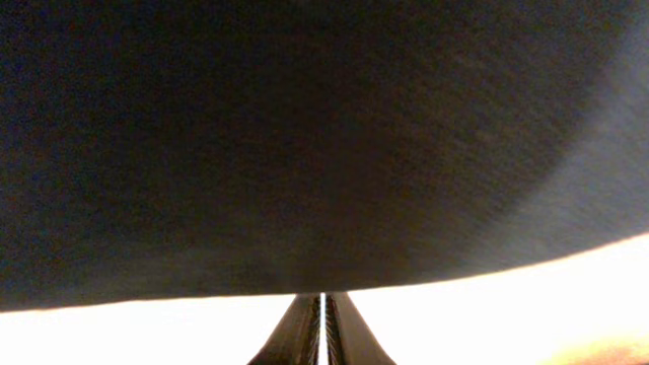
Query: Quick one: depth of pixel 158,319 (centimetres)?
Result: 11.3
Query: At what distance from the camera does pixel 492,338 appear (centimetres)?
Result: 15.4
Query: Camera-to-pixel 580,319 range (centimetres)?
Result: 15.0
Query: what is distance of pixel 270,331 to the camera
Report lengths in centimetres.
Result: 12.6
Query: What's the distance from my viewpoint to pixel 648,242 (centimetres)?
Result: 11.3
